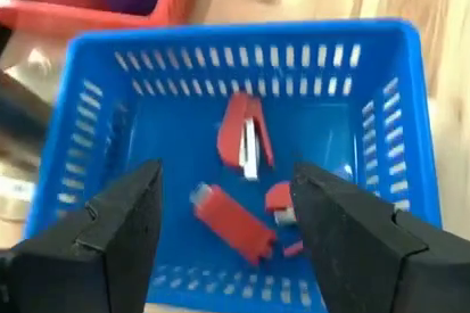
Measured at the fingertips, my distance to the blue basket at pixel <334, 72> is 3.7 inches.
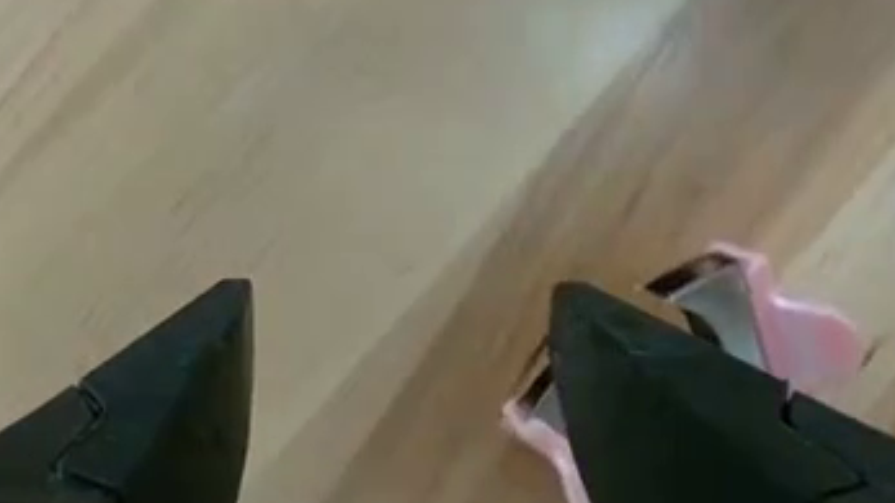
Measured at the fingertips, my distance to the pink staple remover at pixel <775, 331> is 2.4 inches.
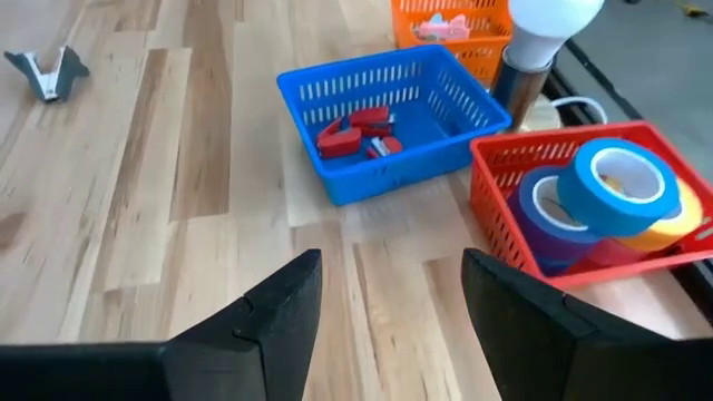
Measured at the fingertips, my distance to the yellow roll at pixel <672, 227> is 8.7 inches.
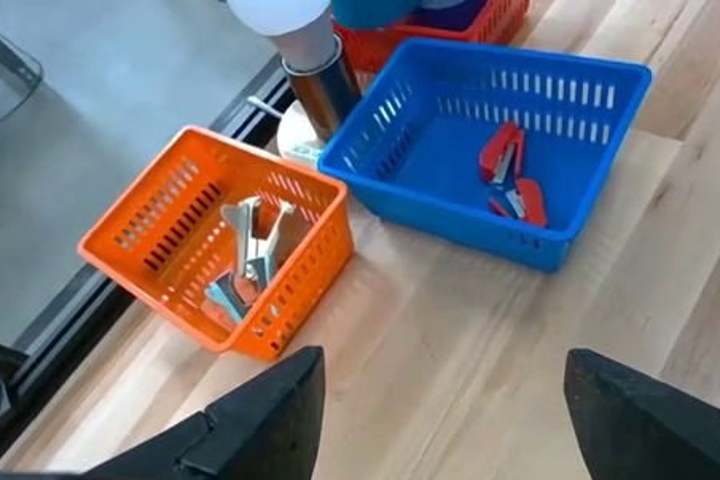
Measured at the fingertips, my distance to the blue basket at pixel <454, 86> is 10.8 inches.
